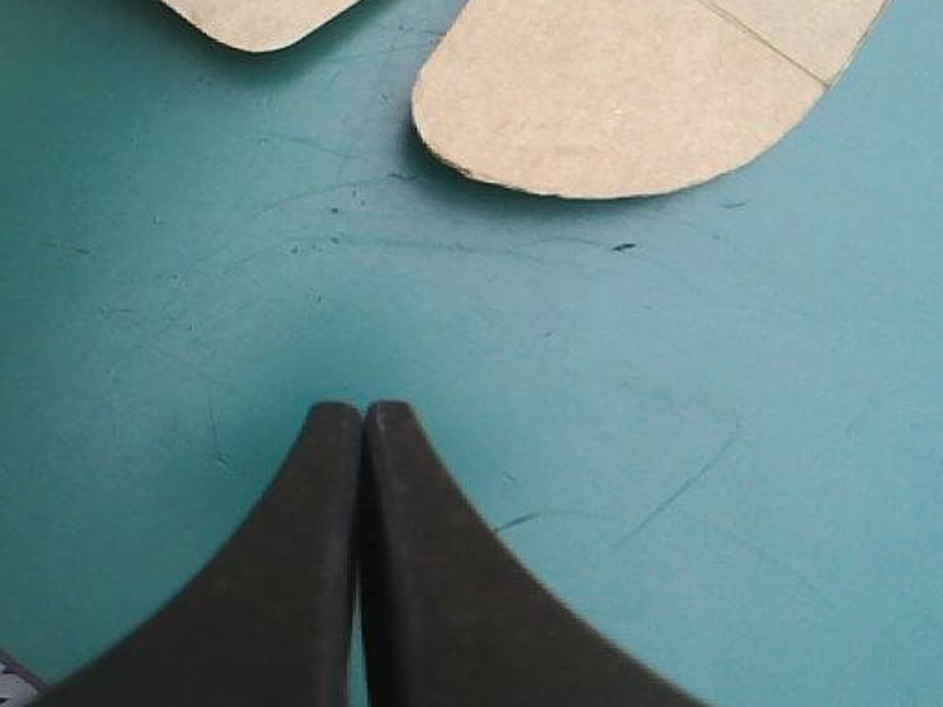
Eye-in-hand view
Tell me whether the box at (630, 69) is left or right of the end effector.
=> Right.
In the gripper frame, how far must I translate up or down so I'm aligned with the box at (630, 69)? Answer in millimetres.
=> The gripper should go 25 millimetres up.
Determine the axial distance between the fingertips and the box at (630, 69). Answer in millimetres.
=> The box at (630, 69) is 152 millimetres ahead.
